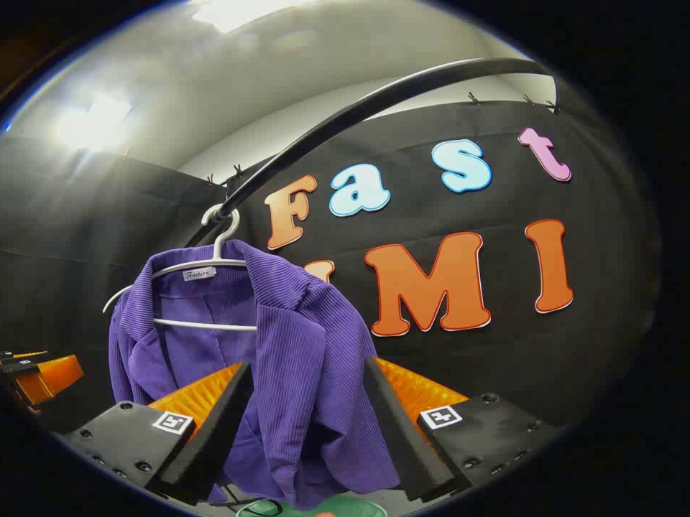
From the lens, the spot at pixel <324, 206> is about ninety-five centimetres away.
In this image, the depth of the spot at pixel <396, 332> is roughly seventy-two centimetres.
Of the two, the spot at pixel <288, 257> and the spot at pixel <343, 371>, the one nearest the camera is the spot at pixel <343, 371>.
Along the optical axis, the spot at pixel <169, 220> is offset behind the spot at pixel <484, 199> by twenty-nine centimetres.
Relative to the camera, the spot at pixel <151, 189> sits at a depth of eighty-six centimetres.
Measured in 3D, the distance from the spot at pixel <484, 199> to the spot at pixel <169, 220> is one hundred forty centimetres.
The estimated distance from the spot at pixel <288, 257> to the spot at pixel <343, 371> is eighty-one centimetres.
